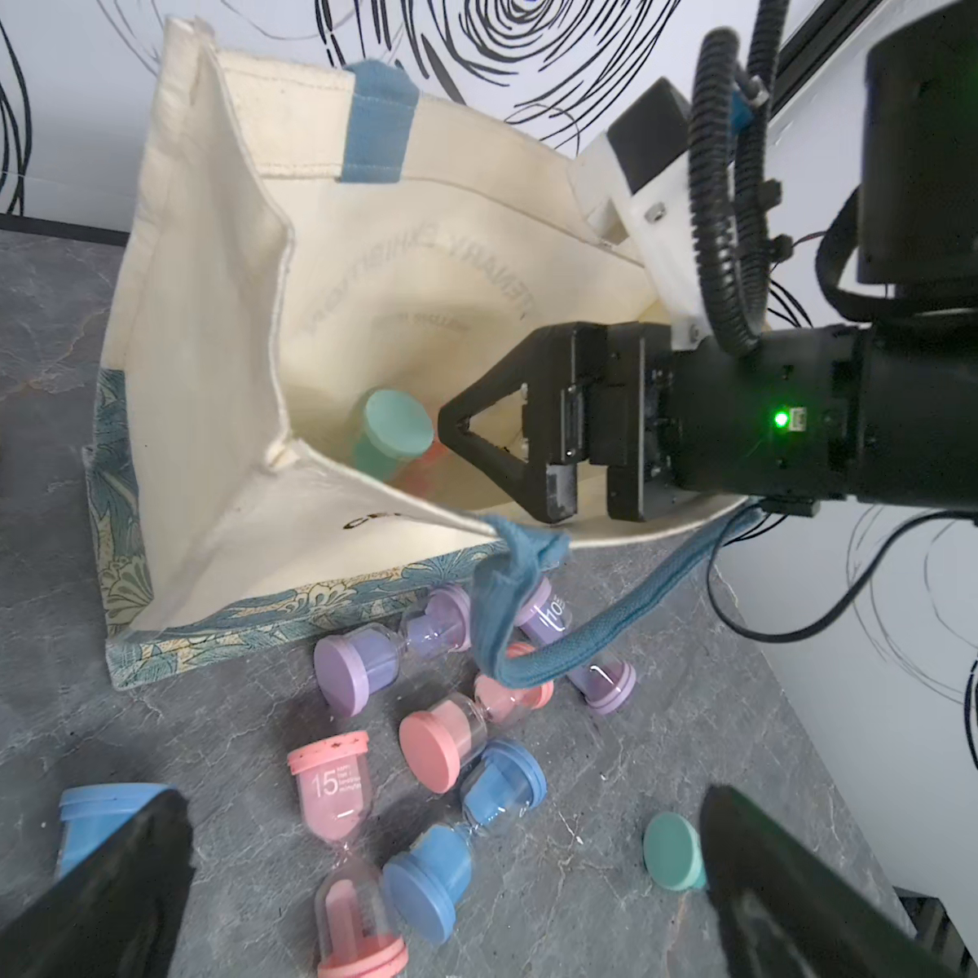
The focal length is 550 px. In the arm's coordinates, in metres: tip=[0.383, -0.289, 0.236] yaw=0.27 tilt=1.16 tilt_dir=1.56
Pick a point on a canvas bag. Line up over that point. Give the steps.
Canvas bag: pixel (363, 235)
Where the gripper would land: (185, 865)
Error right in the image: about -0.011 m, ignoring height (the point only appears right of the landing spot because of the viewpoint)
Error up in the image: about 0.228 m
Image right, in the arm's axes = (cos(yaw), sin(yaw)) = (cos(0.27), sin(0.27)) = (0.964, 0.267)
Image up, in the arm's axes = (-sin(yaw), cos(yaw)) = (-0.267, 0.964)
Move = error right * image right + error up * image up = -0.011 * (0.964, 0.267) + 0.228 * (-0.267, 0.964) = (-0.071, 0.217) m
Goal = tip + move = (0.383, -0.289) + (-0.071, 0.217) = (0.312, -0.072) m
Distance to move = sqrt((-0.071)^2 + 0.217^2) = 0.228 m
Already lined up (within 0.02 m)? 0.228 >= 0.02, so no
